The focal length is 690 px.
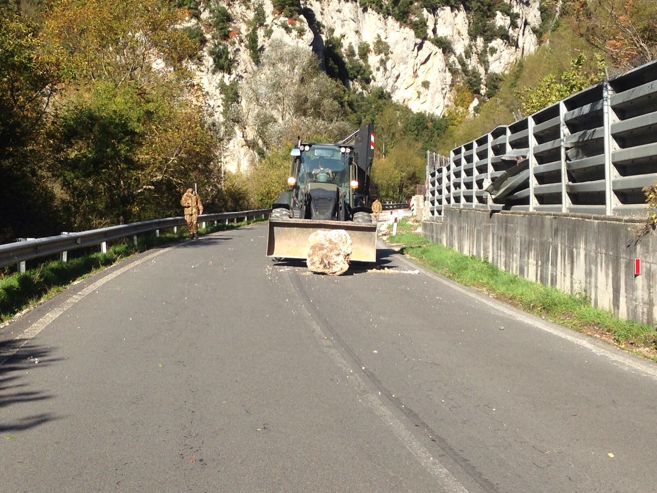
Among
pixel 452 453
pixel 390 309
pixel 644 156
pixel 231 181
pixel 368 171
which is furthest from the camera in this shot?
pixel 231 181

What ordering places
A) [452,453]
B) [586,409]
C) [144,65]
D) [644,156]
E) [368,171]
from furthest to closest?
1. [144,65]
2. [368,171]
3. [644,156]
4. [586,409]
5. [452,453]

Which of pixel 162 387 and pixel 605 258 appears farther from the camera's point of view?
pixel 605 258

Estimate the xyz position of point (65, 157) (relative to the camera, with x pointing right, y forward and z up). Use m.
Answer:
(-7.66, 20.23, 2.58)

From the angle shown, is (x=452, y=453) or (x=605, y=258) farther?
(x=605, y=258)

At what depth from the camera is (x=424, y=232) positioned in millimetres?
23422

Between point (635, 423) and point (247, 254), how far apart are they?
1302 centimetres

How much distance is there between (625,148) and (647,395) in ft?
14.4

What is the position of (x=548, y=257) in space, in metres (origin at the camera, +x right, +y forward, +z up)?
(3.48, 10.95, -0.17)

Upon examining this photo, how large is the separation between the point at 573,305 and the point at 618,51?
27.0ft

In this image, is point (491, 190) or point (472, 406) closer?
point (472, 406)

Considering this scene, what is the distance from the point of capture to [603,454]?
464 cm

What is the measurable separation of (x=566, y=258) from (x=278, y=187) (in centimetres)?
4041

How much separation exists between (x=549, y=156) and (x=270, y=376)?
8.08 m

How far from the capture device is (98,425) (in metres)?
5.00

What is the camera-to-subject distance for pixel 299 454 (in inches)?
177

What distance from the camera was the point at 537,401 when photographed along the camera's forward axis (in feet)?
18.9

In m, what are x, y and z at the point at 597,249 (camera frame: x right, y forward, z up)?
(3.53, 9.11, -0.05)

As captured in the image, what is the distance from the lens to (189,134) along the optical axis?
91.5 feet

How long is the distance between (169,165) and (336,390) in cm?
2381

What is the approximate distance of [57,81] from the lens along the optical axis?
1841cm

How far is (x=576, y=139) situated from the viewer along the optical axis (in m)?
10.5

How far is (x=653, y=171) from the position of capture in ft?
28.8
